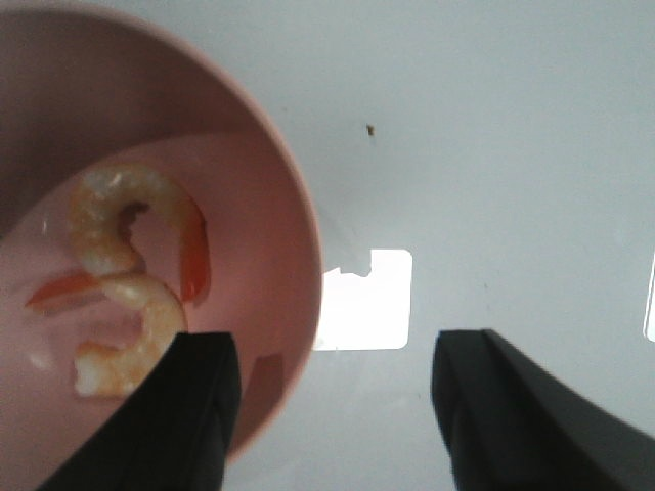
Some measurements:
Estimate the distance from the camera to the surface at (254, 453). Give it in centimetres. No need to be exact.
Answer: 21 cm
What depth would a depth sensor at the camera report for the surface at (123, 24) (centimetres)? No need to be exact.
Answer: 13 cm
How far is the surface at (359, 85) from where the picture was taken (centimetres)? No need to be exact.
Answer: 19 cm
